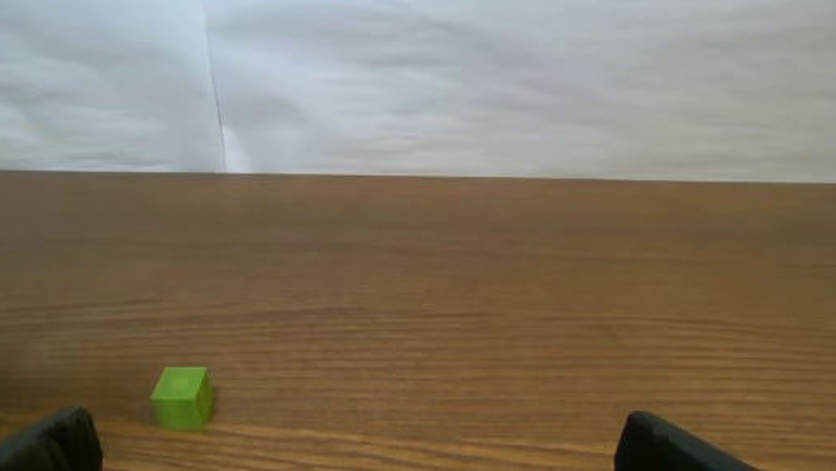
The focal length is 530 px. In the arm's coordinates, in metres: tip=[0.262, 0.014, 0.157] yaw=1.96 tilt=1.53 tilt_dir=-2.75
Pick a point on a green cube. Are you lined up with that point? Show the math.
Green cube: at (182, 397)
Going straight down, the gripper lands: below the image
Error right in the image ≈ -0.105 m
Error up in the image ≈ 0.154 m
Image right, in the arm's axes = (cos(yaw), sin(yaw)) = (cos(1.96), sin(1.96)) = (-0.379, 0.925)
Image up, in the arm's axes = (-sin(yaw), cos(yaw)) = (-0.925, -0.379)
Move = error right * image right + error up * image up = -0.105 * (-0.379, 0.925) + 0.154 * (-0.925, -0.379) = (-0.103, -0.155) m
Target = tip + move = (0.262, 0.014) + (-0.103, -0.155) = (0.159, -0.141) m
Length of the move = sqrt((-0.103)^2 + (-0.155)^2) = 0.186 m
Lined up (within 0.02 m)? 0.186 >= 0.02, so no
